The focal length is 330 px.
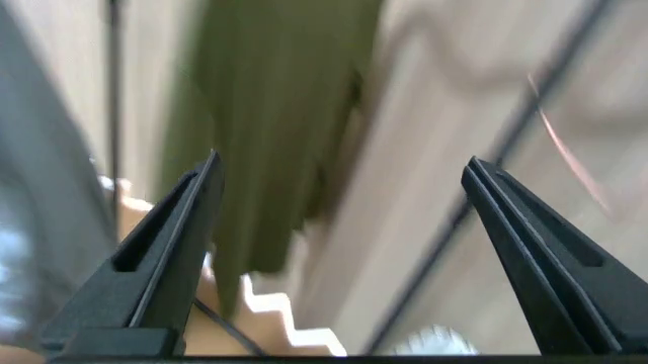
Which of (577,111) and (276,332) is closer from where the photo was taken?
(577,111)

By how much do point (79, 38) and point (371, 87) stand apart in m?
0.822

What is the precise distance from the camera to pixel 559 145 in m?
0.528

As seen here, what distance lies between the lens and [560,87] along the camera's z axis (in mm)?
491

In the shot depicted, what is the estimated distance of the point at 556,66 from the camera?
48.0 centimetres

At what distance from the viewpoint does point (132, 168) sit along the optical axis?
1014 mm

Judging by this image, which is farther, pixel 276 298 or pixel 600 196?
pixel 276 298

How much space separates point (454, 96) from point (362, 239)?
0.390m

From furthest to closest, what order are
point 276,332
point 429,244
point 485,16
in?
point 276,332 → point 429,244 → point 485,16

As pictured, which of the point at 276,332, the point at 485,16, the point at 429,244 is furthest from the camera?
the point at 276,332

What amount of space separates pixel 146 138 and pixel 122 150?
0.380 ft

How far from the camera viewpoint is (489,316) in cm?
74.6

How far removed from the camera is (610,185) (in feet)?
1.737

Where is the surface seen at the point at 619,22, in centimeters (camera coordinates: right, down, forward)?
(39.3, -21.5, 43.3)

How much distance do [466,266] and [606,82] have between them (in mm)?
420

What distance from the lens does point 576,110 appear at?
1.632ft

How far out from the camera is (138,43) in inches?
31.10

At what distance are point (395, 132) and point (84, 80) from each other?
92.6cm

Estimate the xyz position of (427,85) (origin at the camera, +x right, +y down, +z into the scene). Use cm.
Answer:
(18.0, -17.1, 56.8)

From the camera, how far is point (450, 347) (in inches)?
24.41

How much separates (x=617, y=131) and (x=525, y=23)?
0.713ft

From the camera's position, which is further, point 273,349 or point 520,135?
point 273,349

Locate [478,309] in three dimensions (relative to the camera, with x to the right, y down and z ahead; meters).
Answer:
(0.354, 0.289, 0.749)
